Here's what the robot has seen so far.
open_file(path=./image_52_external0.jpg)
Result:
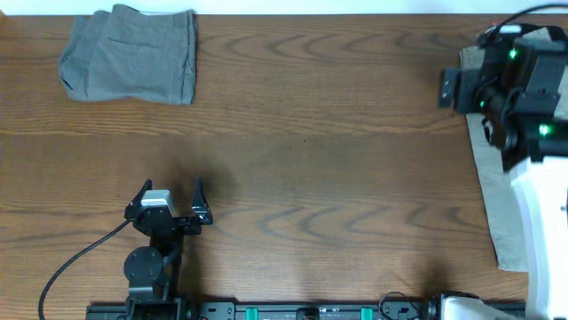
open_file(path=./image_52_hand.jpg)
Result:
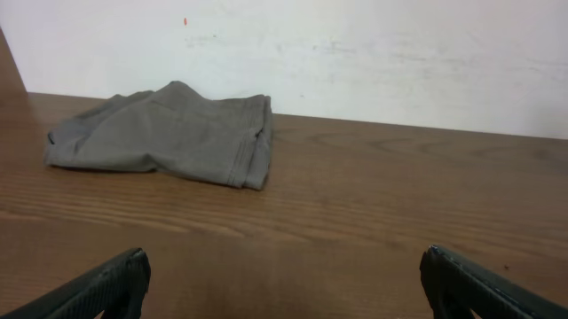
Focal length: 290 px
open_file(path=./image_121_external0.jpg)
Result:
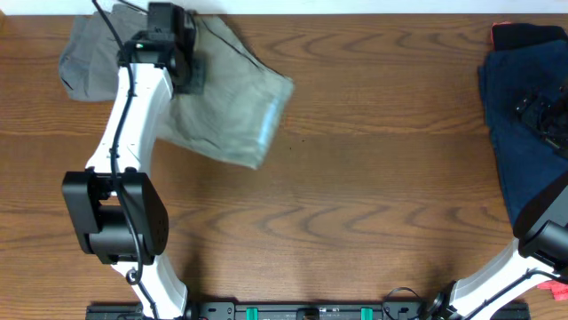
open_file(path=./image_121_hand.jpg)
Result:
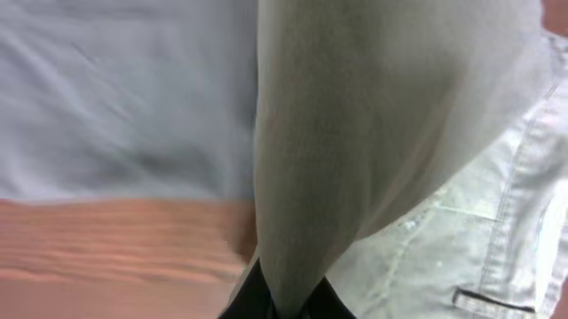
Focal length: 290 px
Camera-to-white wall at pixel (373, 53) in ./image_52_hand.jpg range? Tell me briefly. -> I'd estimate 21.0 in.
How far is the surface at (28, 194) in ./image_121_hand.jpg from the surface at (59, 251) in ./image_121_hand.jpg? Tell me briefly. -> Straight line: 2.5 in.
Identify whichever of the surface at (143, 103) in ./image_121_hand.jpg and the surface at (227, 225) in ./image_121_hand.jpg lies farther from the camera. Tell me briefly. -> The surface at (227, 225) in ./image_121_hand.jpg is more distant.
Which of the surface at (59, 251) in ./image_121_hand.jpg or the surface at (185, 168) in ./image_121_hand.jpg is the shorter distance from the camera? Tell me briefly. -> The nearer one is the surface at (185, 168) in ./image_121_hand.jpg.
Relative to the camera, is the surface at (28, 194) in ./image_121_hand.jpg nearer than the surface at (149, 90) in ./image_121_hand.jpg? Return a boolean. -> False
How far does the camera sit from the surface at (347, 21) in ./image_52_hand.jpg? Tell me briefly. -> Looks like 19.9 in.
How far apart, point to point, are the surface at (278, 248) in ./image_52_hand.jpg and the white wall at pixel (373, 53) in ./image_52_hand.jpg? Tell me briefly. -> I'd say 16.0 in.
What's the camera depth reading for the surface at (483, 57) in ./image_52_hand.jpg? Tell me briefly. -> It's 20.9 in away.
